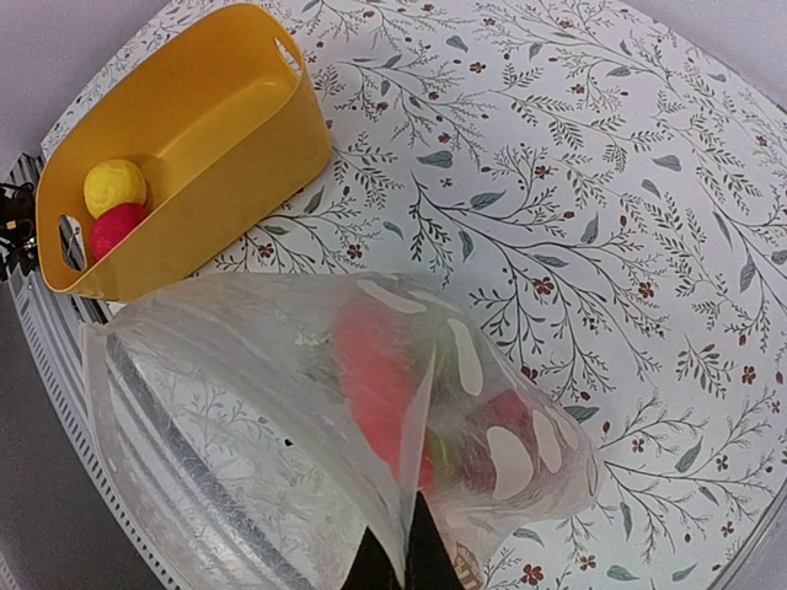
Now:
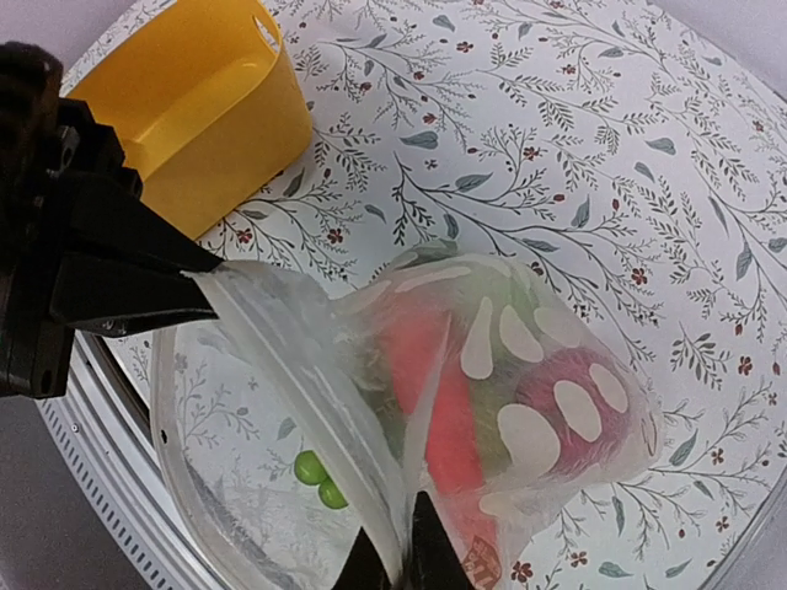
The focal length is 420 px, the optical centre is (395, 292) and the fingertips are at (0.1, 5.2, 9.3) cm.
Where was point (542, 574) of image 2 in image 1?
[553, 577]
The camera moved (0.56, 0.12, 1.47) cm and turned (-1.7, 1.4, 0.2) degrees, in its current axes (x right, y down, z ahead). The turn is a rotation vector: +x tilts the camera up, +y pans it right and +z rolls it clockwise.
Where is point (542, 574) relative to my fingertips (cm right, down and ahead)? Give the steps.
In image 1: (553, 577)
Lens distortion: too large to triangulate
Estimated depth ≈ 25.9 cm
Right of the camera ≈ 11.4 cm
Down from the camera ≈ 21.8 cm
From the fingertips = (right, down, depth) - fingertips = (11.4, 21.8, 25.9) - (0.1, 5.2, 9.3) = (11.3, 16.6, 16.6) cm
Between the fingers? no
